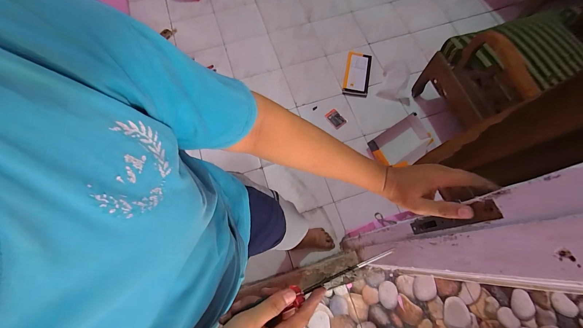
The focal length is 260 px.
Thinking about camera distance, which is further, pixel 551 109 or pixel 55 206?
pixel 551 109

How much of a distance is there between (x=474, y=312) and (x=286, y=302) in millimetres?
910

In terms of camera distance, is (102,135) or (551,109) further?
(551,109)

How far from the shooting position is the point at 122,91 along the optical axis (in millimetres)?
183

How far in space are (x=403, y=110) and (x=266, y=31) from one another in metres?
1.02

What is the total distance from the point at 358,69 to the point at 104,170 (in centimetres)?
162.9

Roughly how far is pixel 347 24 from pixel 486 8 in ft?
3.07

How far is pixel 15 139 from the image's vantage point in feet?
0.45

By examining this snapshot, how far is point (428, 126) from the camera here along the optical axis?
150.1 centimetres

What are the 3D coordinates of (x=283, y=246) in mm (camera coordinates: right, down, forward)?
(-24, 250, 798)

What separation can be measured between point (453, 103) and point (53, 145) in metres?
1.63

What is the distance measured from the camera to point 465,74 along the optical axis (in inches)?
46.01

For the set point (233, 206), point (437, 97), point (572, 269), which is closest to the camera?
point (572, 269)

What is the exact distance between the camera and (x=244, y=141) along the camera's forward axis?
38.8 cm

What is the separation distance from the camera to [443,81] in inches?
52.97

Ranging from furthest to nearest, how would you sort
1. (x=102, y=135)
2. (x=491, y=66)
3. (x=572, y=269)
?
(x=491, y=66), (x=572, y=269), (x=102, y=135)

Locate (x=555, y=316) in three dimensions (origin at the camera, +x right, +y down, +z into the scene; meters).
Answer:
(0.890, 0.514, 0.883)

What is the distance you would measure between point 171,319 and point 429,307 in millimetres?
923

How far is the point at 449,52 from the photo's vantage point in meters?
1.20

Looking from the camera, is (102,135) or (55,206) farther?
(102,135)

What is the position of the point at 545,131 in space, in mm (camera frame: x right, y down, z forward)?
(403, -51, 416)

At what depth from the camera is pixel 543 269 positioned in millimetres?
259

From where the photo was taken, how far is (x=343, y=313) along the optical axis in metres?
0.89
